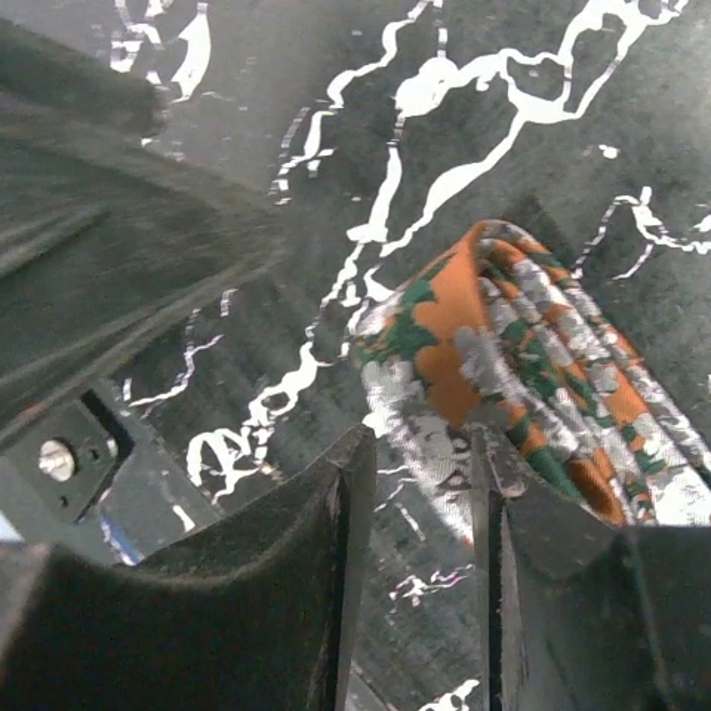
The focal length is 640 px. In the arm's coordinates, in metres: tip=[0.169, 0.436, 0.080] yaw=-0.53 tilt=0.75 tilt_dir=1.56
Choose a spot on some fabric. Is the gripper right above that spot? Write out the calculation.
Fabric: at (492, 336)
Going straight down, the gripper lands at: (436, 425)
Gap right in the image: about 0.014 m
Gap up in the image: about 0.023 m
Image right, in the arm's axes = (cos(yaw), sin(yaw)) = (cos(-0.53), sin(-0.53)) = (0.863, -0.506)
Image up, in the arm's axes = (-sin(yaw), cos(yaw)) = (0.506, 0.863)
Move = gap right * image right + gap up * image up = 0.014 * (0.863, -0.506) + 0.023 * (0.506, 0.863) = (0.024, 0.013) m
Goal = tip + move = (0.169, 0.436) + (0.024, 0.013) = (0.193, 0.449) m
Length of the move = sqrt(0.024^2 + 0.013^2) = 0.027 m
Lined up (within 0.02 m)? 0.027 >= 0.02, so no
